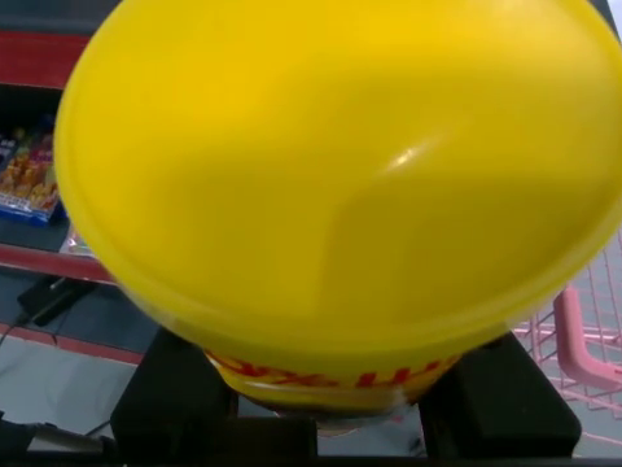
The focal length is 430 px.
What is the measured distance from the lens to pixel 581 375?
0.397m

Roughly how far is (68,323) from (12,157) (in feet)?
1.570

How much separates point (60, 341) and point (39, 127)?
21.95 inches

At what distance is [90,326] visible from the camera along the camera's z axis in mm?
1057

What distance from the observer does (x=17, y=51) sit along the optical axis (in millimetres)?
322

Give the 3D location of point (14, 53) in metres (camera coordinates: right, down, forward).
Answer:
(-0.236, -0.143, 0.324)

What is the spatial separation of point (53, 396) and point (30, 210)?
1.964 ft

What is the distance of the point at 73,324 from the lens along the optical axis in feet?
3.475

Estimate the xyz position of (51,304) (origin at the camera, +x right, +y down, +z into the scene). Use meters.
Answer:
(-0.661, 0.180, 1.044)

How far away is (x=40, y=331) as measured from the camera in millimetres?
1042

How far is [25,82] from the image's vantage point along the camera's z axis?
33.6 centimetres

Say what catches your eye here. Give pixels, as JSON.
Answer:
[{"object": "held chip can", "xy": [351, 195]}]

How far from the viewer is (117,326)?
1.054m

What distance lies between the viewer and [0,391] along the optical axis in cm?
106.6
